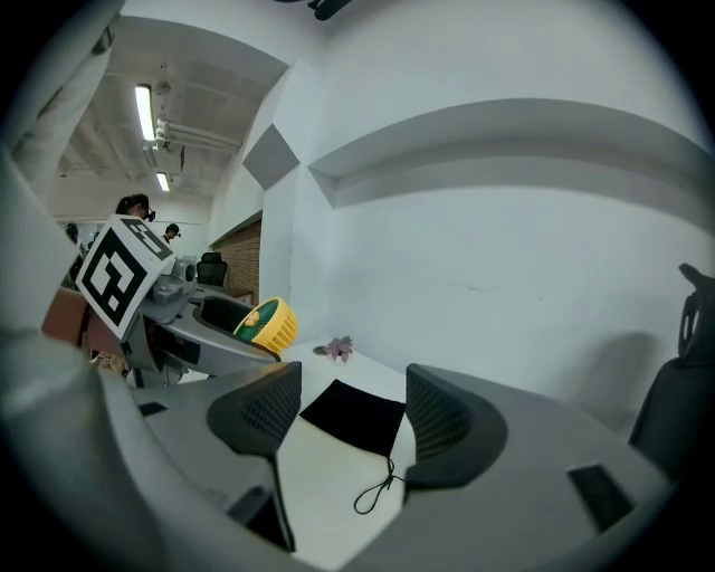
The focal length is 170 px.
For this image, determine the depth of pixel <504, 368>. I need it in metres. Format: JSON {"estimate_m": 0.336}
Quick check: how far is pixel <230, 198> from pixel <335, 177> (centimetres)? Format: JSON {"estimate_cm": 207.7}
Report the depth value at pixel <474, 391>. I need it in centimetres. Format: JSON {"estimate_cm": 5.1}
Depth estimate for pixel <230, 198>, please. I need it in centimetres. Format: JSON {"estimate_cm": 182.3}
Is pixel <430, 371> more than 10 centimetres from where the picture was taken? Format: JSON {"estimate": false}
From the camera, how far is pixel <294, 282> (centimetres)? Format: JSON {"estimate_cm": 63.1}
